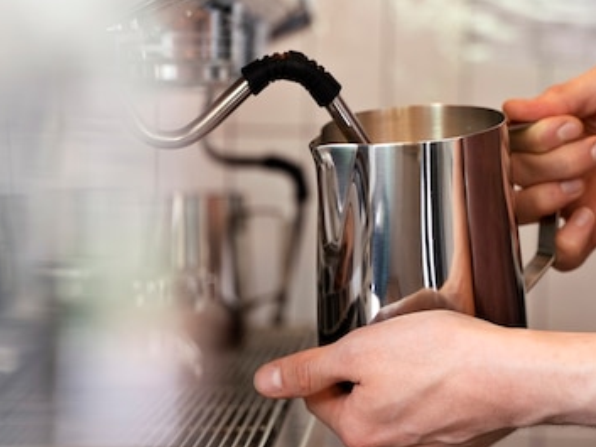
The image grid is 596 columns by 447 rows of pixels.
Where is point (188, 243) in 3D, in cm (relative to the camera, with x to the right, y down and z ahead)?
(-10, 2, 108)

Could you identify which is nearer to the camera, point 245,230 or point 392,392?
point 392,392

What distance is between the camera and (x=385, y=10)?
1827 mm

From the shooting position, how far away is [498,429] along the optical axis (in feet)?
2.18

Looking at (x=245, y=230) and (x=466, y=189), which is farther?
(x=245, y=230)

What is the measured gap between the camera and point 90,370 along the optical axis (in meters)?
0.67

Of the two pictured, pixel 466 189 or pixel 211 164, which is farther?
pixel 211 164

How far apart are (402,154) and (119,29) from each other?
17 centimetres

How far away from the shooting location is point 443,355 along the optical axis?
62 cm

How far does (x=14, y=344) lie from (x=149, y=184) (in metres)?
0.42

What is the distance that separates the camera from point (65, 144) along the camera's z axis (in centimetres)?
56

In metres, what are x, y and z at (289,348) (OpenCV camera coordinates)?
(-0.01, 0.12, 1.12)

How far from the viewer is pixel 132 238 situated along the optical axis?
859mm

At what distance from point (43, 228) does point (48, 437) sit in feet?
0.44

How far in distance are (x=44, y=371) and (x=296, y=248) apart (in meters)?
1.03

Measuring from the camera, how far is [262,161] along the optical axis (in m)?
1.43

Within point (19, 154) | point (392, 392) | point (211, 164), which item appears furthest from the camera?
point (211, 164)

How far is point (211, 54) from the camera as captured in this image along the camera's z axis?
0.94 m

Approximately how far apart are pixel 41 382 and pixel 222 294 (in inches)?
21.2

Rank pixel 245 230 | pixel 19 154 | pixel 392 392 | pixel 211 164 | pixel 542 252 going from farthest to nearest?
pixel 211 164 → pixel 245 230 → pixel 542 252 → pixel 392 392 → pixel 19 154

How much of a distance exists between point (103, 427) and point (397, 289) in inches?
7.5

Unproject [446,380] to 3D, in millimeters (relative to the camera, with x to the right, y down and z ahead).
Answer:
(80, 85, 625)

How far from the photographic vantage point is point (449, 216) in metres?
0.63
